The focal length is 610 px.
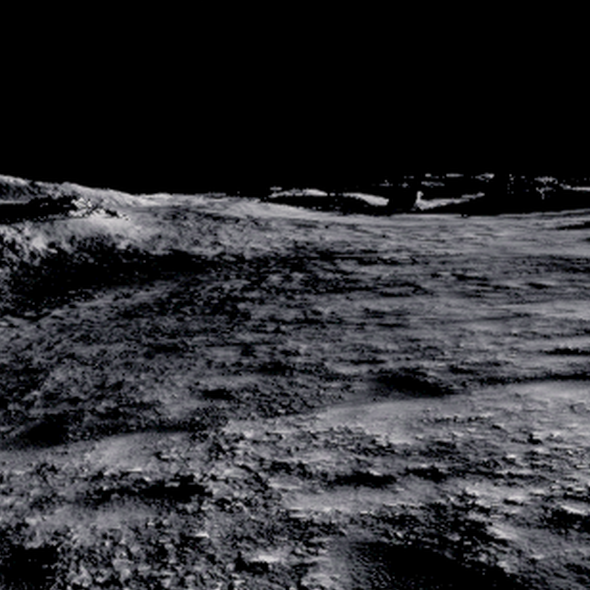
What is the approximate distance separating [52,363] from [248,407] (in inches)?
250

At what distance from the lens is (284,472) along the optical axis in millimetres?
4251

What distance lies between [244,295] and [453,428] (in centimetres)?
1334

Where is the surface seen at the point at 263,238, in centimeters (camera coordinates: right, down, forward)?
(-185, -325, 3854)

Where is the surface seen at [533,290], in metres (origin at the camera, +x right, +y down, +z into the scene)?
(5.19, -0.04, 13.13)

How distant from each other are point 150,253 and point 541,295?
26609mm

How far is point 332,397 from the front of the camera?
6546mm

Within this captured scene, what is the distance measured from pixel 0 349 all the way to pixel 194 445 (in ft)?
33.8

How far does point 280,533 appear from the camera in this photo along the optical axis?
318cm

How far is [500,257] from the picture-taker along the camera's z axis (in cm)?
2055

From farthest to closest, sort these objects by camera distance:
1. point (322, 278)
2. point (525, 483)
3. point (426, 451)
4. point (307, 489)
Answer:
1. point (322, 278)
2. point (426, 451)
3. point (307, 489)
4. point (525, 483)

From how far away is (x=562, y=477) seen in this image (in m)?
3.28

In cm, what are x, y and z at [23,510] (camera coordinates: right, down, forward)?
(-199, 161, 446)

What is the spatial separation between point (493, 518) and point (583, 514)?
0.42 m

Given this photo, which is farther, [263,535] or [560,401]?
[560,401]

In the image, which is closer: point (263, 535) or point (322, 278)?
point (263, 535)

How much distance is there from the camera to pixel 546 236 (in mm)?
28124

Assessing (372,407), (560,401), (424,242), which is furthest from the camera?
(424,242)

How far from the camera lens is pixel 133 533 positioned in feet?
11.8

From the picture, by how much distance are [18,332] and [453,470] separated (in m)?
15.2

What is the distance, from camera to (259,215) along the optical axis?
54.8 m

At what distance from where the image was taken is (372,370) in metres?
7.34

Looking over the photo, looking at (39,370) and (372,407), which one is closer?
(372,407)
